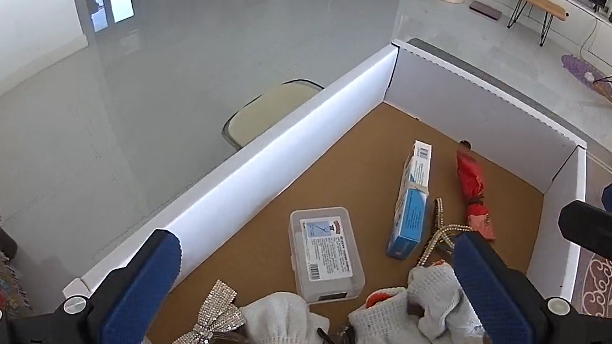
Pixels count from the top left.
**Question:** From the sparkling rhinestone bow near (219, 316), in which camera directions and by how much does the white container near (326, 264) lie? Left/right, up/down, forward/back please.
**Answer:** Right 0.087 m, up 0.030 m, forward 0.049 m

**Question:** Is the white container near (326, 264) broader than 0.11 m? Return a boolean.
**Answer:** False

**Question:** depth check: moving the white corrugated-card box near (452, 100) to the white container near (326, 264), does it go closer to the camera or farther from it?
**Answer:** Closer

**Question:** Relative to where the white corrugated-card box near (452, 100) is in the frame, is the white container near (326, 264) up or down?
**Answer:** Down

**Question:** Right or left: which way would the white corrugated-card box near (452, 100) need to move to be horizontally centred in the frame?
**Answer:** Left

